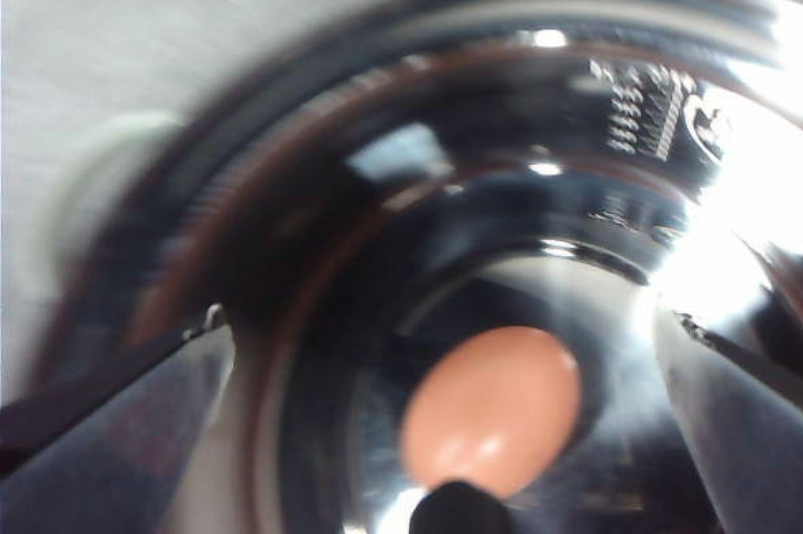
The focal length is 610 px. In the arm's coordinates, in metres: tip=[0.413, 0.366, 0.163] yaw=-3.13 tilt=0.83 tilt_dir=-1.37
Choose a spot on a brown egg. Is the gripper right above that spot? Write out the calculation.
Brown egg: pixel (491, 409)
Where the gripper would land: (477, 366)
Error right in the picture ≈ 0.004 m
Error up in the picture ≈ -0.012 m
Picture right, in the arm's axes = (cos(yaw), sin(yaw)) = (cos(-3.13), sin(-3.13)) = (-1.000, -0.012)
Picture up, in the arm's axes = (-sin(yaw), cos(yaw)) = (0.012, -1.000)
Move = error right · picture right + error up · picture up = 0.004 · (-1.000, -0.012) + (-0.012) · (0.012, -1.000) = (-0.004, 0.012) m
Target = tip + move = (0.413, 0.366) + (-0.004, 0.012) = (0.409, 0.378) m
Length of the move = √((-0.004)² + 0.012²) = 0.013 m
Lined up (within 0.02 m)? 0.013 < 0.02, so yes
